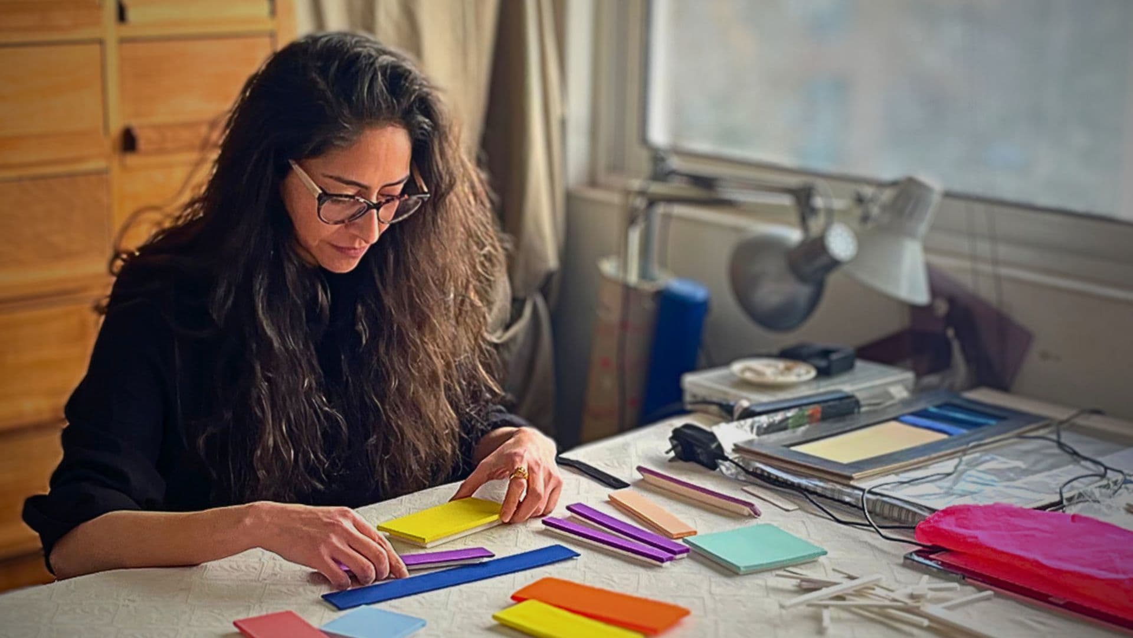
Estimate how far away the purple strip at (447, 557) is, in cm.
144.8
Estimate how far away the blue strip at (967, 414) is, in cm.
196.4
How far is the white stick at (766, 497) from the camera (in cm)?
167.1
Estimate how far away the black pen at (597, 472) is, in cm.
175.2
